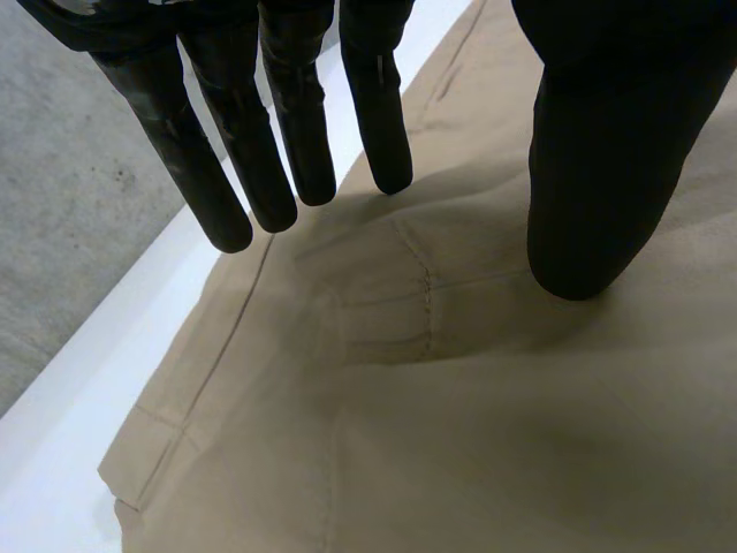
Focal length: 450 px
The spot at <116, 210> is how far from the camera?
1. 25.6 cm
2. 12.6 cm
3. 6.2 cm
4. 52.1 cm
4
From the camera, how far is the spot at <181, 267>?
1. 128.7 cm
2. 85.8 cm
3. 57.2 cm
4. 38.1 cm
4
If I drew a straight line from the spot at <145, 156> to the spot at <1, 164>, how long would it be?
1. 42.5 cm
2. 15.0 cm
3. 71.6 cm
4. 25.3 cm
2
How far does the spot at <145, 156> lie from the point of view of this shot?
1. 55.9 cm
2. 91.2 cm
1
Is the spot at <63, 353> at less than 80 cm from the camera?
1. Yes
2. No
1
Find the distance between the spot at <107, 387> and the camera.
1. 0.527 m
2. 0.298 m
2
